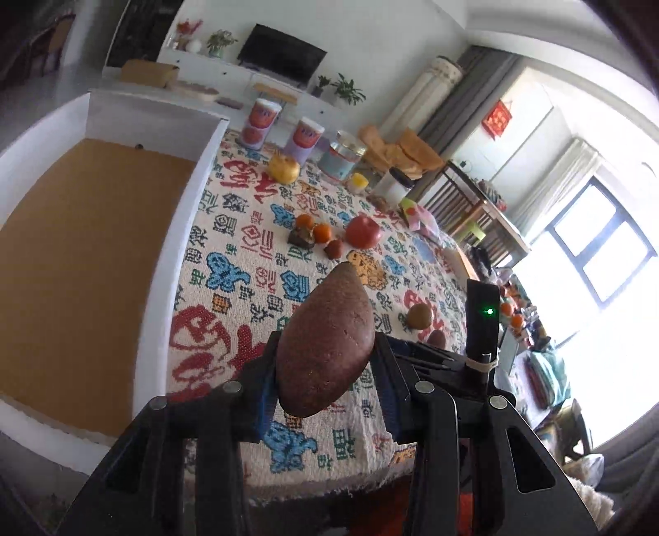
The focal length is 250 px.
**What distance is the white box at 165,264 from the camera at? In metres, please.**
0.153 m

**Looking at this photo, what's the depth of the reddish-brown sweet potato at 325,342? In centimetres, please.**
9.5 cm

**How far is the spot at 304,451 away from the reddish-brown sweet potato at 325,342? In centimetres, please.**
19.0 cm

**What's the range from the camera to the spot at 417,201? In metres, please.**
2.524 m

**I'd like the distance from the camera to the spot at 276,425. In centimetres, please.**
21.4 cm

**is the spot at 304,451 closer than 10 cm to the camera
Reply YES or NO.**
NO

